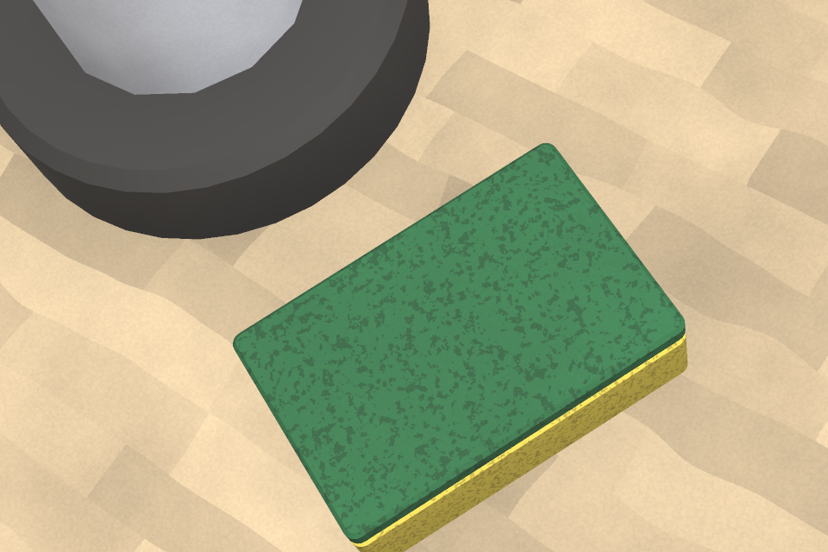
How far away does the sponge located at (464,352) sit from the point where this was shot? -> 355 mm
Based on this photo, what's the distance between the spot at pixel (685,145) and the sponge located at (464,352)? -> 85 mm
In this photo, does the spot at pixel (312,135) lie less than 200 mm from the point the shot was taken from? -> no
please estimate depth for the spot at pixel (167,210) -> 391 mm
